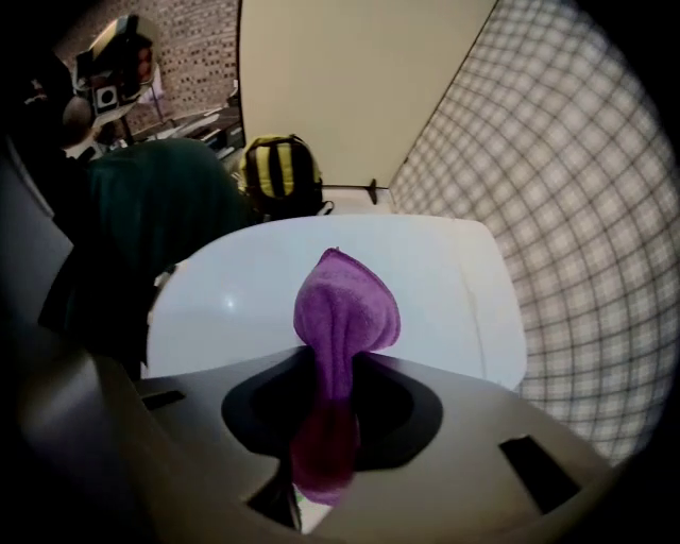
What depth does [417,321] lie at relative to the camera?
0.647 feet

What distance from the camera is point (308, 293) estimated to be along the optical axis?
0.11m

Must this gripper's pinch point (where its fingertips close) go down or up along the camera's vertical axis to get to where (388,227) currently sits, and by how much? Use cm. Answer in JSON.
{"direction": "up", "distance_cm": 11.9}

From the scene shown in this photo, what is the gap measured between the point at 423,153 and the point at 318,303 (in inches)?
39.08

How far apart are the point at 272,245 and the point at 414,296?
0.21 metres

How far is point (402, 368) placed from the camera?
0.07 metres

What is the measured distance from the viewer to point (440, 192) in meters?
0.60

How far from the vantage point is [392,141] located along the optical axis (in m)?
0.72

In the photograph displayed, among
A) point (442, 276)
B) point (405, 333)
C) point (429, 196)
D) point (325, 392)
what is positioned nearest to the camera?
point (325, 392)

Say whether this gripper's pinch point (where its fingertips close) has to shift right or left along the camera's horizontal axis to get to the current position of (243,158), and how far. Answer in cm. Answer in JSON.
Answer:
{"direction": "left", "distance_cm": 31.9}

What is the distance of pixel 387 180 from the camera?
0.98 metres

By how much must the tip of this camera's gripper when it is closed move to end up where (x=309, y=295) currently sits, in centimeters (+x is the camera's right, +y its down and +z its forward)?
(-1.1, -3.5, 0.1)

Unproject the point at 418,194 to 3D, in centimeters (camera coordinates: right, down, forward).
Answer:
(43.4, -39.9, 75.8)

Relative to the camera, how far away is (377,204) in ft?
3.04

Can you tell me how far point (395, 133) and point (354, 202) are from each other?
0.45 metres

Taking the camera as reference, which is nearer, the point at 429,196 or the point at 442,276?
the point at 442,276

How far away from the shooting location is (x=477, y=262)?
25.0cm

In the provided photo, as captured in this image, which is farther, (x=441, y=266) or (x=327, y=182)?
(x=327, y=182)

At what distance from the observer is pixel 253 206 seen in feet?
2.08

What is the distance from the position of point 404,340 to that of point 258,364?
0.18m

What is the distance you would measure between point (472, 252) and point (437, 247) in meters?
0.09

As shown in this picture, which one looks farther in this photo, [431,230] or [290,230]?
[431,230]

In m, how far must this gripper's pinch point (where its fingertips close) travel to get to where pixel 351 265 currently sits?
0.06

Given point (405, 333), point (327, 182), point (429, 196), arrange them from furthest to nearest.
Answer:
point (327, 182), point (429, 196), point (405, 333)

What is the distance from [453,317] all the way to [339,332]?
0.681ft

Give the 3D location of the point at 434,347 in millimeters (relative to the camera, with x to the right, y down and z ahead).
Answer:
(134, 108, 188)

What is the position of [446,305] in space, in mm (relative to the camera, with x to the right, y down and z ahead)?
(166, 54, 212)
